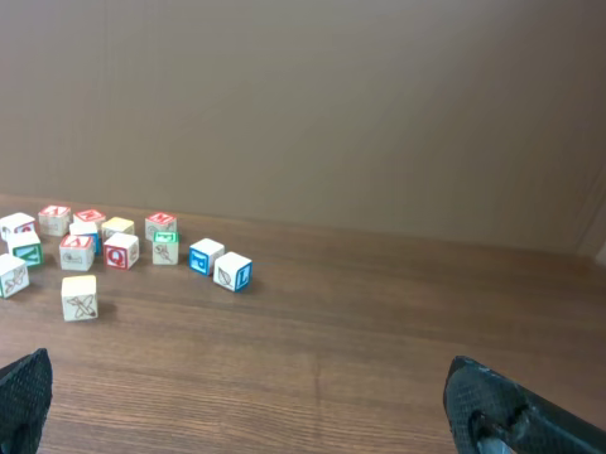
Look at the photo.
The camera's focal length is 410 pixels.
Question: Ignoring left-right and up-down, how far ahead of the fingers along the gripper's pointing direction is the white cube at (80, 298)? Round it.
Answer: 0.24 meters.

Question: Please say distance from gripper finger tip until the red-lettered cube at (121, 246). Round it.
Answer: 0.40 meters.

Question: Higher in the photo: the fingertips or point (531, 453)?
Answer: The fingertips.

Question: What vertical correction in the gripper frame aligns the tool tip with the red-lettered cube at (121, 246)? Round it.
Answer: Down 0.14 meters.

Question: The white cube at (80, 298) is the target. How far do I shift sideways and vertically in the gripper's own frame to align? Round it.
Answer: Left 0.16 meters; down 0.15 meters.

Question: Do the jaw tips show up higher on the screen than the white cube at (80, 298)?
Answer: No.

